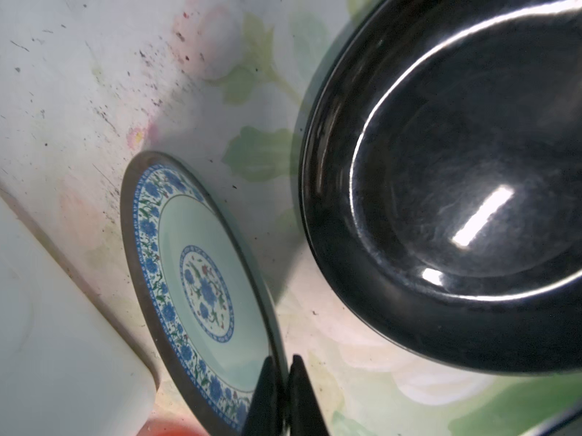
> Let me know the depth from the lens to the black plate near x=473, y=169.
103mm
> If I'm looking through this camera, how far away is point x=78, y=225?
187mm
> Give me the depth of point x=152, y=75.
143mm
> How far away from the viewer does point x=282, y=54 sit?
120mm
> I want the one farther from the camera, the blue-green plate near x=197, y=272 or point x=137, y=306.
Point x=137, y=306
